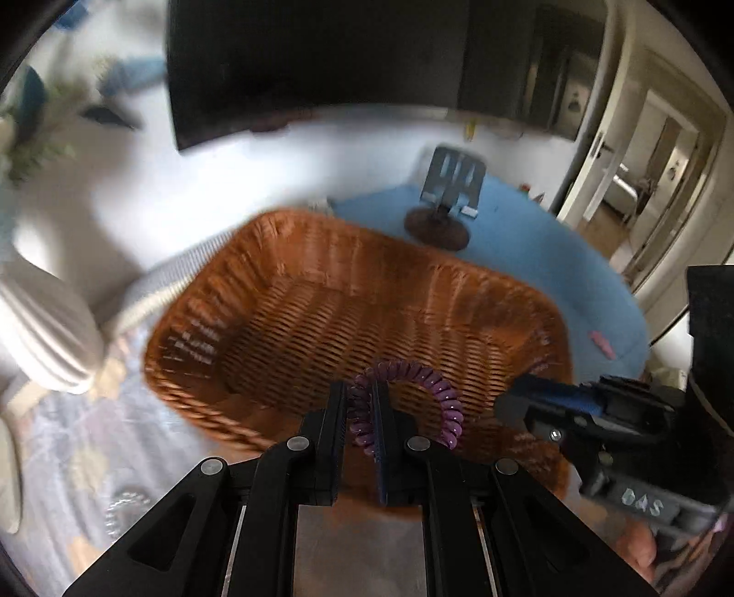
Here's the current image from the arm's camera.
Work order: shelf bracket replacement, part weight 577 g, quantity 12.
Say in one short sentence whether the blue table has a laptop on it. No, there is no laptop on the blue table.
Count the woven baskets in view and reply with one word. One
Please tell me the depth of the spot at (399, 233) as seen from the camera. 0.349m.
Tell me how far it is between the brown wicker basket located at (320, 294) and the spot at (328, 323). 0.033m.
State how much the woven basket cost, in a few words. Can't tell from the photo.
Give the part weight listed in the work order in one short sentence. The part weight listed is 577 g.
